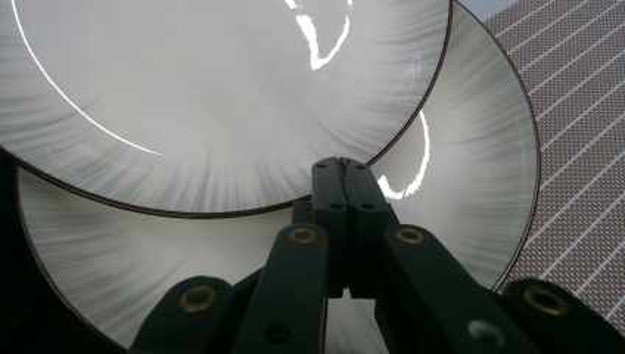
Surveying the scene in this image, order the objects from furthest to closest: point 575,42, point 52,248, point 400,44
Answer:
point 575,42
point 400,44
point 52,248

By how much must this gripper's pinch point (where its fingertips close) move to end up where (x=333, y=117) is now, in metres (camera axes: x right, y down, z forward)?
(0.002, -0.037, 0.050)

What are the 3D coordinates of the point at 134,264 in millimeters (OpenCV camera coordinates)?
(-65, 32, 117)

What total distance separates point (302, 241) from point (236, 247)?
6.7cm

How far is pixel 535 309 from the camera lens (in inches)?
2.12

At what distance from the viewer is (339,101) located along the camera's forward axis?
0.166 meters

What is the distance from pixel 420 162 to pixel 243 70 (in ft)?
0.342

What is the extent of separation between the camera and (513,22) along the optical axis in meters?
0.193

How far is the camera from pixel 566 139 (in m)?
0.161

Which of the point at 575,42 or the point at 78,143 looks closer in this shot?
the point at 78,143

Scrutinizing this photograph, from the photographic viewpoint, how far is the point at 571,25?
7.61 inches

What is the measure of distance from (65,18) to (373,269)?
199mm

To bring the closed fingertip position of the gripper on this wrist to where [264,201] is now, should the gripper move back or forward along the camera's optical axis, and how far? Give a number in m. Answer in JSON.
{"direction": "forward", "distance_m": 0.024}

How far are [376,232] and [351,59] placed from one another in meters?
0.123

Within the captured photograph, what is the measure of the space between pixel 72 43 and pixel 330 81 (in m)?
0.135

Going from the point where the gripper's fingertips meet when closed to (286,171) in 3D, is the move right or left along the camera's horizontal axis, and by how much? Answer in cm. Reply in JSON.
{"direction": "left", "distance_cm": 2.0}

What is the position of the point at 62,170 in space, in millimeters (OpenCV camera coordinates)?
(-91, -2, 116)

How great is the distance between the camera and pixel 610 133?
0.163m

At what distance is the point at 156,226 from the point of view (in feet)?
0.431

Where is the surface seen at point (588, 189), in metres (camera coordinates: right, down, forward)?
(0.131, 0.006, 0.150)

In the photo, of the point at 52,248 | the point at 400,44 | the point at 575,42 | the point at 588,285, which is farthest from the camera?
the point at 575,42

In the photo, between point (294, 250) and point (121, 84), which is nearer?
point (294, 250)

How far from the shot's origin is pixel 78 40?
166 millimetres

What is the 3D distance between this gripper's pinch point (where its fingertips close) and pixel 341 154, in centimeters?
4.1

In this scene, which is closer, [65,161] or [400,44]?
[65,161]

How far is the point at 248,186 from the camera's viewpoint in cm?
14.3

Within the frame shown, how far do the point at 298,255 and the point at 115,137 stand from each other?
12.7 centimetres
